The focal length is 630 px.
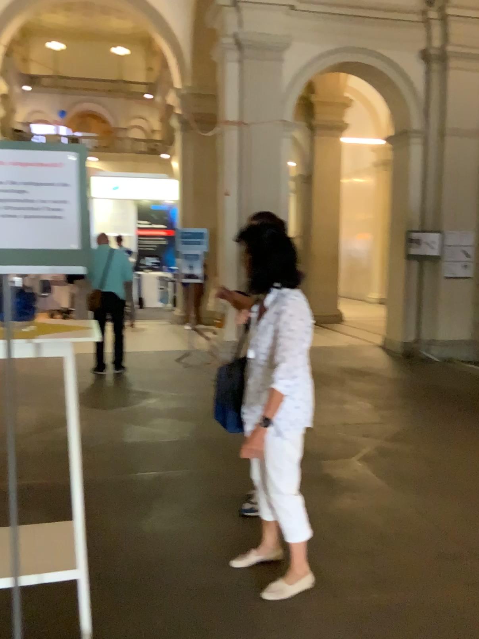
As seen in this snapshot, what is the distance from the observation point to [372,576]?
9.51ft

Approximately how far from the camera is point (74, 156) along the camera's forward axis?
6.38 feet

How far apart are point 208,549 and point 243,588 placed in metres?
0.40

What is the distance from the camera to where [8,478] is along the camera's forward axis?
2.07 m

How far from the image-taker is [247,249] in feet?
8.57

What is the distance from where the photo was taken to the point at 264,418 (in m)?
2.64

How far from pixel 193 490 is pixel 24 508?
3.30 feet

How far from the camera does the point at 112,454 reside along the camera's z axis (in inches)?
184

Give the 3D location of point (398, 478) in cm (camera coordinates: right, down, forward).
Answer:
(104, 104, 415)

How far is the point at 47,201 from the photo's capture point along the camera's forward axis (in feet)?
6.36

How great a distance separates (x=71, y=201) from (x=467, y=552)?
8.40ft

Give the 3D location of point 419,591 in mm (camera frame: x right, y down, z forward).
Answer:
(791, 1194, 2783)

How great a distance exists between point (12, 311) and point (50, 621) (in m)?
1.24

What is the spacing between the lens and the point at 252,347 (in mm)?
2730

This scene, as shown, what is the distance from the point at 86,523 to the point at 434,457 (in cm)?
252

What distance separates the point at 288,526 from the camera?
2.82 meters

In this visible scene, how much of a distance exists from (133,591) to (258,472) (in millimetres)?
744

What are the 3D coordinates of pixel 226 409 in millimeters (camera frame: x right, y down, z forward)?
(-61, 412, 2878)
